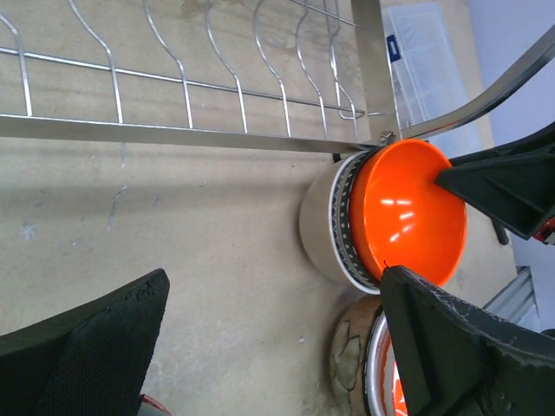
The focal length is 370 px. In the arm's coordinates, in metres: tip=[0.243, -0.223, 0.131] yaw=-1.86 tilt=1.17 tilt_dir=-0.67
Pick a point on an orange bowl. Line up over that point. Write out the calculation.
Orange bowl: pixel (408, 216)
Spot straight below the gripper: (158, 278)
Gap right in the picture ≈ 0.174 m
Gap up in the picture ≈ 0.053 m
Picture right, in the arm's axes = (cos(yaw), sin(yaw)) = (cos(-1.86), sin(-1.86)) = (-0.285, -0.958)
Picture up, in the arm's axes = (-sin(yaw), cos(yaw)) = (0.958, -0.285)
Move = gap right · picture right + gap up · picture up = 0.174 · (-0.285, -0.958) + 0.053 · (0.958, -0.285) = (0.001, -0.182) m
Target = tip + move = (0.243, -0.223) + (0.001, -0.182) = (0.244, -0.405) m
Distance to move = √(0.001² + (-0.182)²) = 0.182 m
Already lined up (within 0.02 m)? 0.182 ≥ 0.02, so no
